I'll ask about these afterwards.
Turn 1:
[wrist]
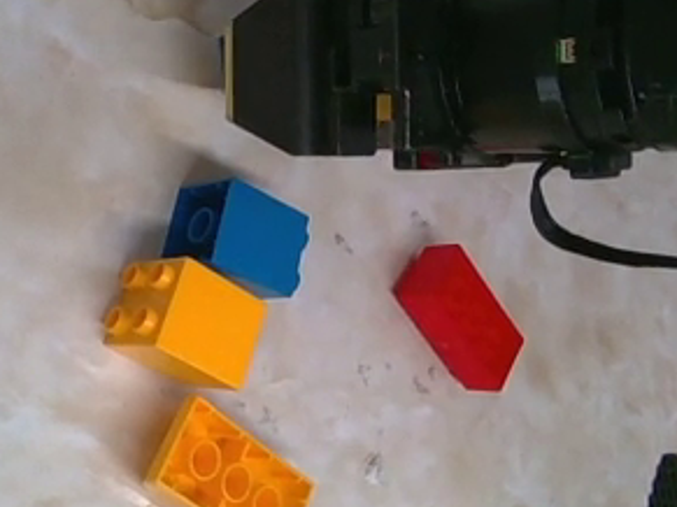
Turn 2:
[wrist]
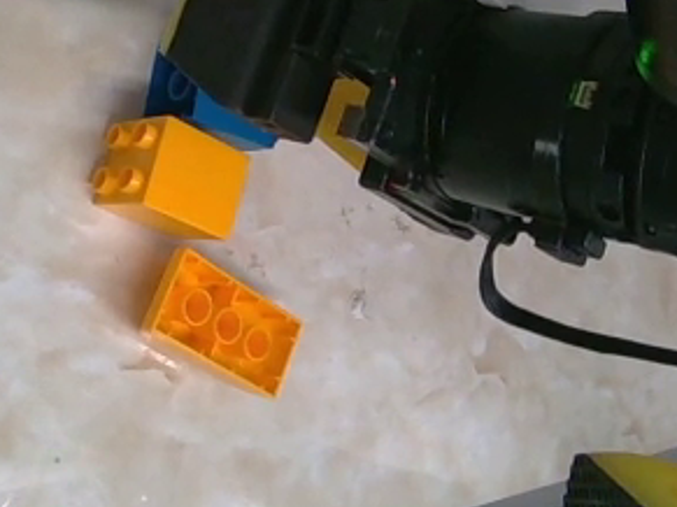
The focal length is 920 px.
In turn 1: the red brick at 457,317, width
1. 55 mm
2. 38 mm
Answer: 2.
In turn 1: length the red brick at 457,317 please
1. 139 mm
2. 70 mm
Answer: 2.
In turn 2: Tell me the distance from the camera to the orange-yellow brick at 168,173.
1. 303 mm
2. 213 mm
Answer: 1.
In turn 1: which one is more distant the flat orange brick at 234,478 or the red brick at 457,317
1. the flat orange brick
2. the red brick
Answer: 2.
